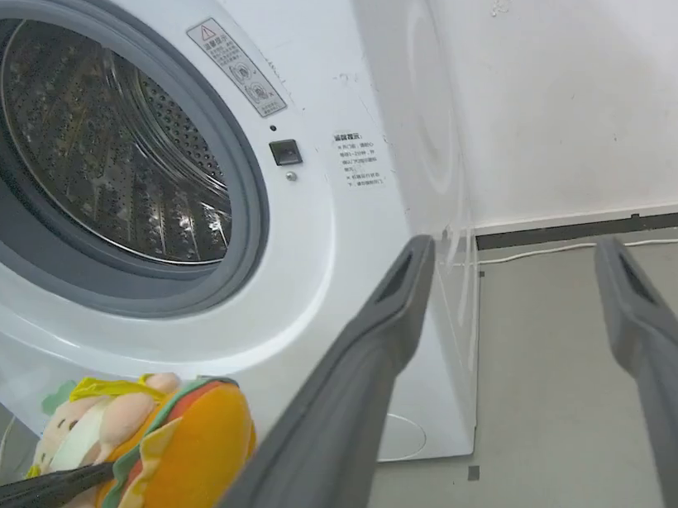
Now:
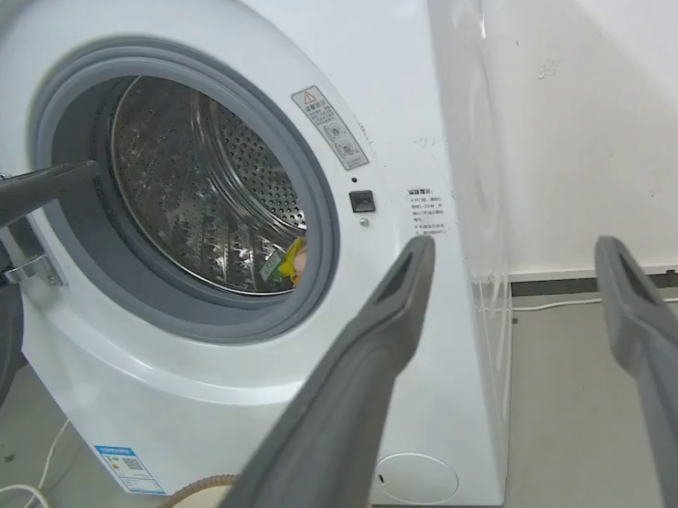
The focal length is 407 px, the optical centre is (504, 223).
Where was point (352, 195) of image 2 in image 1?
[273, 145]
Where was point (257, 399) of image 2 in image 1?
[202, 372]
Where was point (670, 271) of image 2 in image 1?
[634, 215]
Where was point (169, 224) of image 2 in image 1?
[95, 194]
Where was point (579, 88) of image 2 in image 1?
[534, 26]
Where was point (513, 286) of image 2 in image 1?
[477, 239]
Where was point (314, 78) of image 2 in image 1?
[211, 9]
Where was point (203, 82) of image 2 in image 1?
[82, 21]
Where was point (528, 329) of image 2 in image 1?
[495, 282]
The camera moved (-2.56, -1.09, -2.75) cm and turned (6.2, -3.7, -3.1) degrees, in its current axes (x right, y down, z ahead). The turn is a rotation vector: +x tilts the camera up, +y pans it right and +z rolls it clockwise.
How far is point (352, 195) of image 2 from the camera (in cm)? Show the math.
Same point in image 1: (273, 145)
Lens distortion: small
With the camera's turn undone = (273, 145) rotated by (-6.2, 3.7, 3.1) degrees = (313, 181)
Parallax in x = 313 - 352 = -39 px
Pixels from centre = 313 - 504 = -191 px
Depth = (focal length * move right - pixels from centre * move ahead) / parallax = (407 * (-2.56) - (-191) * (-2.75)) / (-39) = (-1041.92 - 525.25) / (-39) = -1567.17 / (-39) = 40.2 cm
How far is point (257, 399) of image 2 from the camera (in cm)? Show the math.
Same point in image 1: (202, 372)
Lens distortion: too large to triangulate
Estimated depth ~ 50.3 cm
